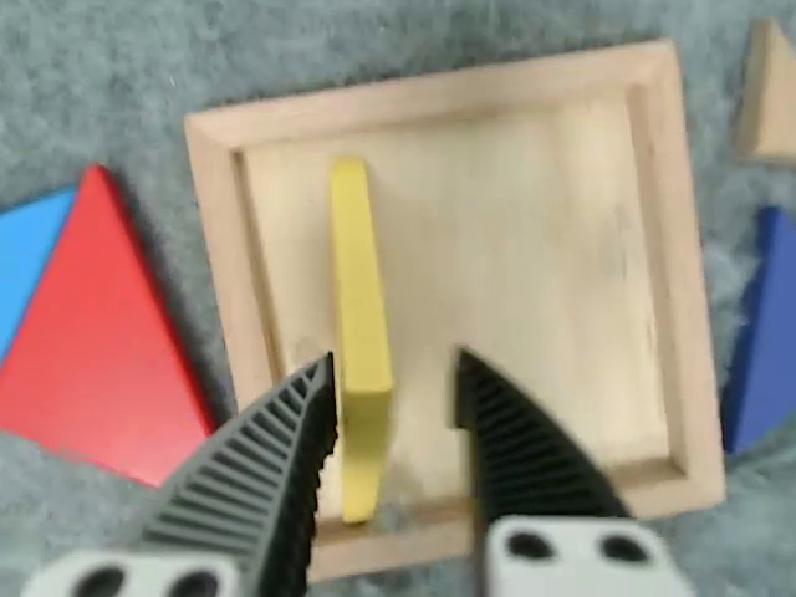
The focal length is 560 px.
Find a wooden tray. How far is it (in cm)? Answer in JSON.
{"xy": [437, 95], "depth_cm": 11.2}
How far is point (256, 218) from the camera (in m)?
0.123
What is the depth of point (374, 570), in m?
0.137
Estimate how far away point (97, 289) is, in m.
0.123
